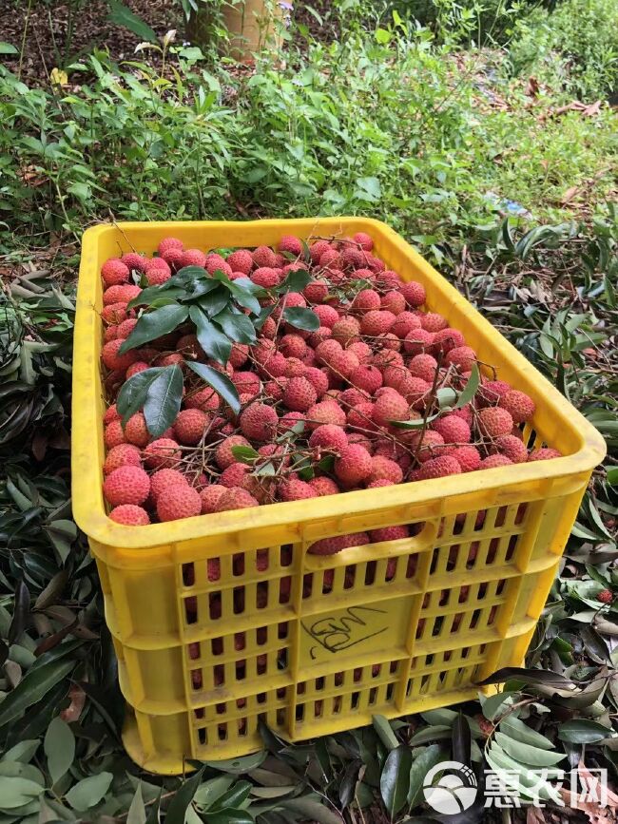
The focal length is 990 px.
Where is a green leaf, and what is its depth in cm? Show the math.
Position in the image: (59, 748)
Edge pixels: (58, 780), (59, 718)
Size in pixels = sqrt((59 - 58)^2 + (780 - 718)^2) = 62 px
True size ≈ 4.9 cm
Distance = focal length * true size / size in pixels = 990 * 4.9 / 62 = 78.2 cm
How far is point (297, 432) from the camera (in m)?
0.802
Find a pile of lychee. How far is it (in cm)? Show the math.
Position in the image: (302, 392)
Edge pixels: (108, 392), (523, 392)
Size in pixels = 523 - 108 = 415 px
True size ≈ 35.2 cm
Distance = focal length * true size / size in pixels = 990 * 35.2 / 415 = 84.0 cm
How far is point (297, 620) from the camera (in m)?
0.716
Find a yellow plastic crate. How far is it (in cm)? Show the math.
Position in the image: (361, 605)
Edge pixels: (106, 621), (601, 457)
Size in pixels = sqrt((601 - 106)^2 + (621 - 457)^2) = 521 px
True size ≈ 39.2 cm
Distance = focal length * true size / size in pixels = 990 * 39.2 / 521 = 74.5 cm
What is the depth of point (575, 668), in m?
0.908
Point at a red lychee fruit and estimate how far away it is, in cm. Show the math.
Position in the image: (338, 544)
Edge pixels: (307, 550), (368, 536)
Size in pixels = sqrt((368 - 307)^2 + (550 - 536)^2) = 63 px
True size ≈ 4.4 cm
Distance = focal length * true size / size in pixels = 990 * 4.4 / 63 = 69.1 cm
